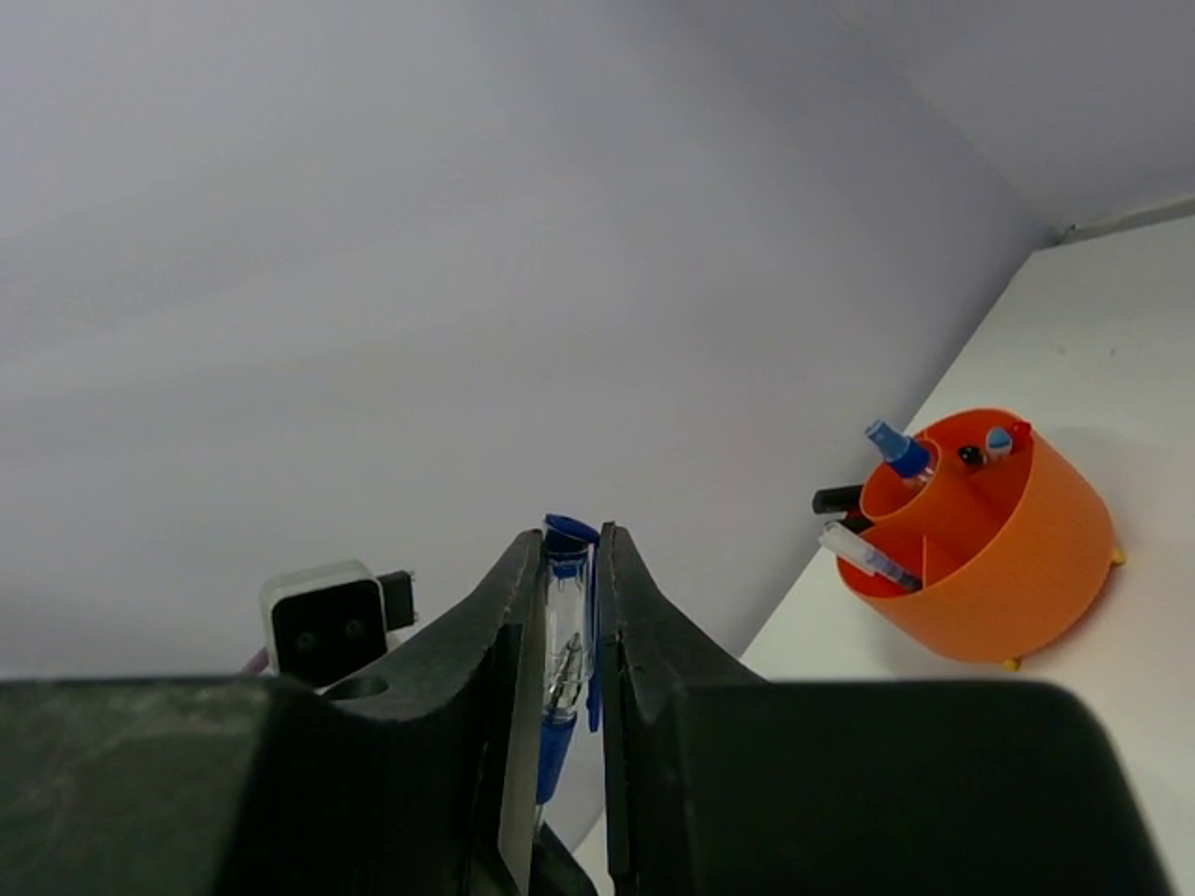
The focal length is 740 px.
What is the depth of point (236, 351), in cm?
61.8
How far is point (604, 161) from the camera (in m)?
0.670
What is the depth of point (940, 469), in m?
0.428
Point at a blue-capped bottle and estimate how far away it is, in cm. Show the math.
Position in the image: (910, 458)
Edge pixels: (869, 425), (930, 478)
Span in the image = √((930 - 869)² + (478 - 425)²) = 81 px
Physical span ≈ 5.1 cm
Depth = focal length · physical span / span in the image = 740 · 5.1 / 81 = 46.6 cm
